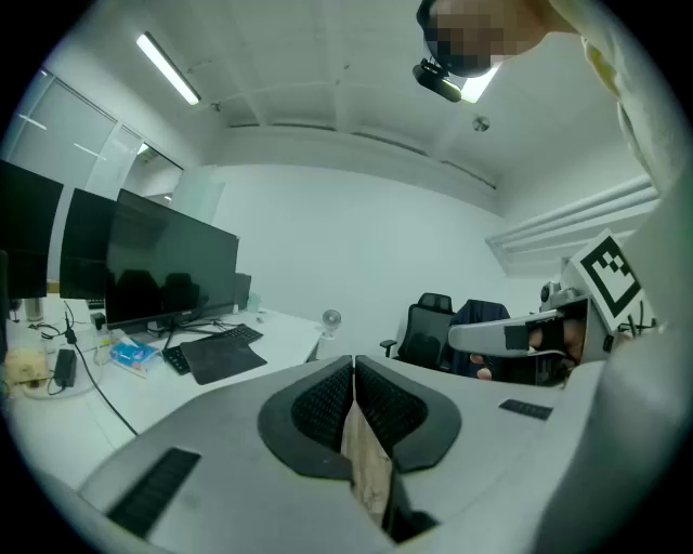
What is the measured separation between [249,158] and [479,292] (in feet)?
12.818

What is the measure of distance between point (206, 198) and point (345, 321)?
270.9cm

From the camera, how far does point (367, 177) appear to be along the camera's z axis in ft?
6.361

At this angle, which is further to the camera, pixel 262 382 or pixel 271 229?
pixel 271 229

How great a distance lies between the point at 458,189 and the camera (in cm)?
197.6

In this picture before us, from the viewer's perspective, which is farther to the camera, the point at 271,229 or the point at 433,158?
the point at 433,158

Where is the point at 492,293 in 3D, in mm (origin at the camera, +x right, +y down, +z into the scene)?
(1900, 241, 1773)

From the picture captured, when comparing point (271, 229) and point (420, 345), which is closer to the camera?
point (420, 345)

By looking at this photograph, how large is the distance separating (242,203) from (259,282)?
116.6 centimetres

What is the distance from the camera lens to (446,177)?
2.003m

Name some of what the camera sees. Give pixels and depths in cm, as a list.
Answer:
- keyboard [243, 333]: 63.5 cm

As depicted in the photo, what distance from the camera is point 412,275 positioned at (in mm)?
1800

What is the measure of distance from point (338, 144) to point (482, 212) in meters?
2.355

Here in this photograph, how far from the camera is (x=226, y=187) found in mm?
1961

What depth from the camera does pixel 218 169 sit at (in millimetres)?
2009

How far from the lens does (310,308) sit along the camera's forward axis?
1770 mm

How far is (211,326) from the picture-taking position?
25.00 inches

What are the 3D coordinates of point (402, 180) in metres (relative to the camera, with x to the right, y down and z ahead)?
(0.712, -1.300, 1.979)
